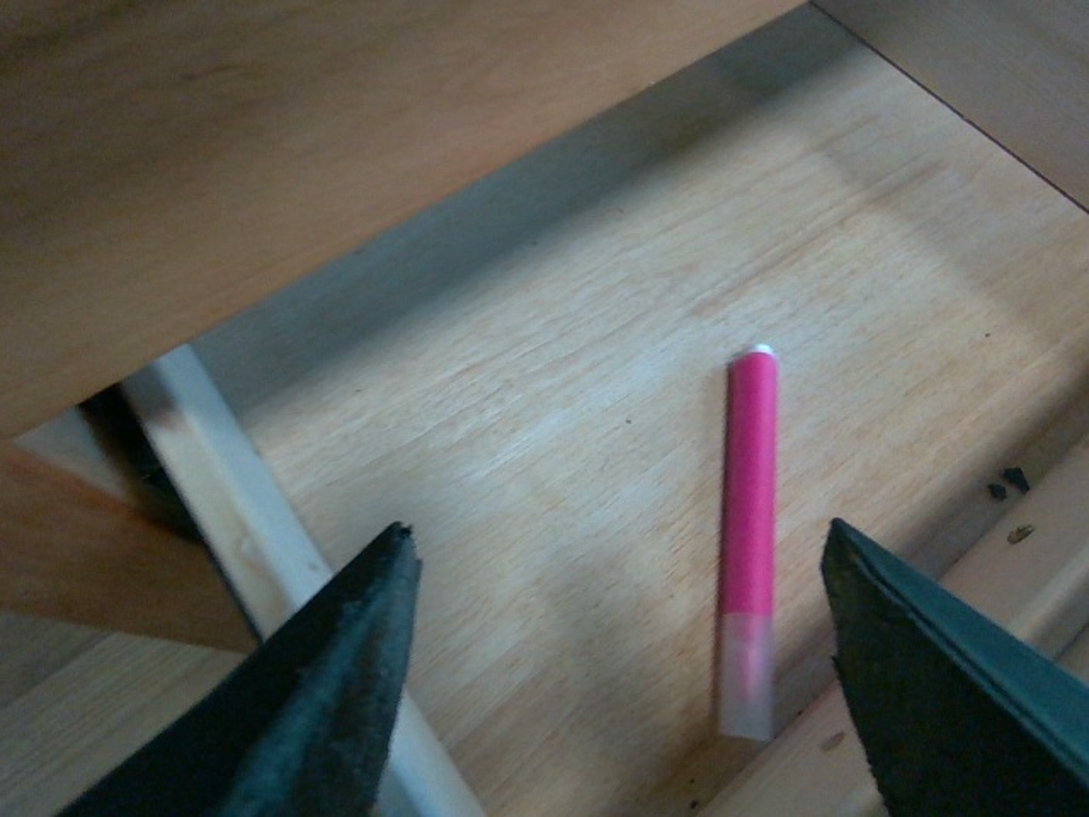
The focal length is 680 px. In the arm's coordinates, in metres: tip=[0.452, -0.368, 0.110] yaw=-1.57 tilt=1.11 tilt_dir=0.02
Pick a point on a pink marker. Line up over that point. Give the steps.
Pink marker: pixel (746, 560)
Going straight down, the gripper lands at: (581, 707)
Gap right in the image ~ 0.055 m
Gap up in the image ~ 0.044 m
Image right, in the arm's axes = (cos(yaw), sin(yaw)) = (cos(-1.57), sin(-1.57)) = (0.001, -1.000)
Image up, in the arm's axes = (-sin(yaw), cos(yaw)) = (1.000, 0.001)
Move = gap right * image right + gap up * image up = 0.055 * (0.001, -1.000) + 0.044 * (1.000, 0.001) = (0.044, -0.055) m
New position = tip + move = (0.452, -0.368) + (0.044, -0.055) = (0.496, -0.423) m
Distance to move = sqrt(0.044**2 + (-0.055)**2) = 0.070 m
Lined up before moving (within 0.02 m)? 0.070 >= 0.02, so no
